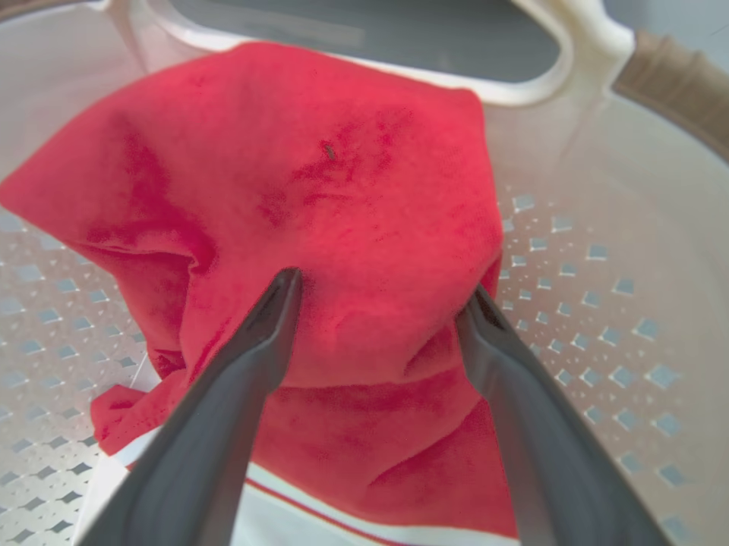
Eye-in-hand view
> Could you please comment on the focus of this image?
Somewhat soft, with blurry gripper fingers
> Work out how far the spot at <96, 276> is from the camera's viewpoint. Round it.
6 in
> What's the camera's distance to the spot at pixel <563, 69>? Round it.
3 in
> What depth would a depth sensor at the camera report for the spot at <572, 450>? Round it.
2 in
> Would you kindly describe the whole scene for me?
A red cloth with a white striped section lies inside a pale, translucent plastic basket with small diamond-shaped holes. Two grey gripper fingers reach in from the bottom of the view, over the cloth. Part of the basket's rim, with a large oval opening, is visible at the top.
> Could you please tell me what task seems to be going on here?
Handling cloth in a laundry basket
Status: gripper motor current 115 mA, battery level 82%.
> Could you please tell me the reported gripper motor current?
The reported gripper motor current is 115 mA.
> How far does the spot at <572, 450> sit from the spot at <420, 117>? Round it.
3 in
